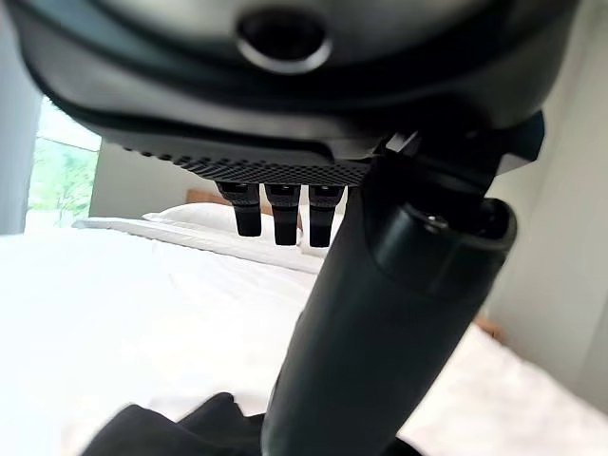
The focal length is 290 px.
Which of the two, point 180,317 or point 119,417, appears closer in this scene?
point 119,417

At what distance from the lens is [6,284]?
1.535 ft

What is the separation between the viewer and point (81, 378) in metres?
0.298

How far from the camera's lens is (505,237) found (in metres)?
0.060

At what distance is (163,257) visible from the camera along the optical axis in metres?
0.754

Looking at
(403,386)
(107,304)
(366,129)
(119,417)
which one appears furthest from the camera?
(107,304)

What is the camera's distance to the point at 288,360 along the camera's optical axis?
0.303 feet

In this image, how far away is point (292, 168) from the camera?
76 mm

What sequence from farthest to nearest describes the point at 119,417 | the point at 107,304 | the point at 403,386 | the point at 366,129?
the point at 107,304
the point at 119,417
the point at 403,386
the point at 366,129

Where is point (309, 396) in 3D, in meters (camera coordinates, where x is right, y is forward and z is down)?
(-0.003, 0.082, 0.045)

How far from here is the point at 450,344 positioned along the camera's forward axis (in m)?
0.067

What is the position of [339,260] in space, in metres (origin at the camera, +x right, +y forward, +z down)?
(0.005, 0.072, 0.005)

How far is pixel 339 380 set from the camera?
0.077 metres

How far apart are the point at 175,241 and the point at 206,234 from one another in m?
0.096

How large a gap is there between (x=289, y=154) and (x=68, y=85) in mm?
39

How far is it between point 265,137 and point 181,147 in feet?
0.065

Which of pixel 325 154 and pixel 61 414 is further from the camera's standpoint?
pixel 61 414

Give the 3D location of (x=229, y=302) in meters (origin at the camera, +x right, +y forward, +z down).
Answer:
(-0.173, 0.561, 0.123)

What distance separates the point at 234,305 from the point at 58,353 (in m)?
0.260

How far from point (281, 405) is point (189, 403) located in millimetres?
252

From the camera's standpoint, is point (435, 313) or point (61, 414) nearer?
point (435, 313)

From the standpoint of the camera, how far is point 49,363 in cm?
31.3

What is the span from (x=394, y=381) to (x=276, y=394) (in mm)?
45
